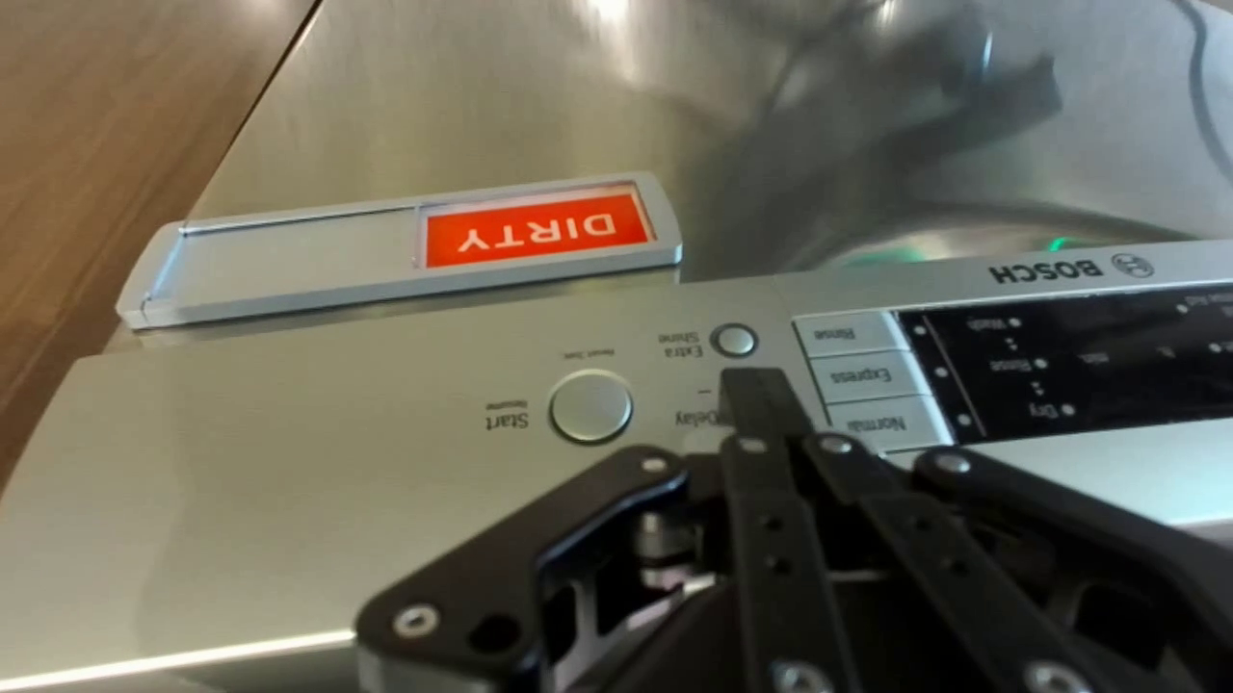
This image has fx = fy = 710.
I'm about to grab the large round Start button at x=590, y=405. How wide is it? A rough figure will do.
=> 2 cm.
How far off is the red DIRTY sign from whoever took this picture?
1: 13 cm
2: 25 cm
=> 2: 25 cm
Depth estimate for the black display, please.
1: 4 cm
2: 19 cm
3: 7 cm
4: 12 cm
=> 2: 19 cm
